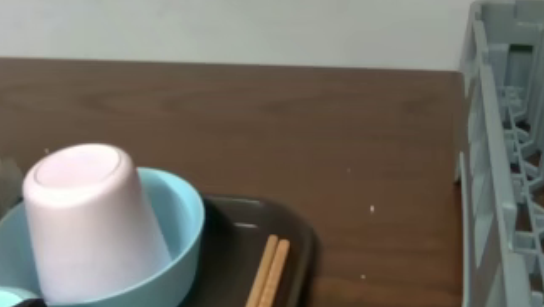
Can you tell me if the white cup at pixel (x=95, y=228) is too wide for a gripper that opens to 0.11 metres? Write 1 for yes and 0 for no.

0

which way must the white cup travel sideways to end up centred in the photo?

right

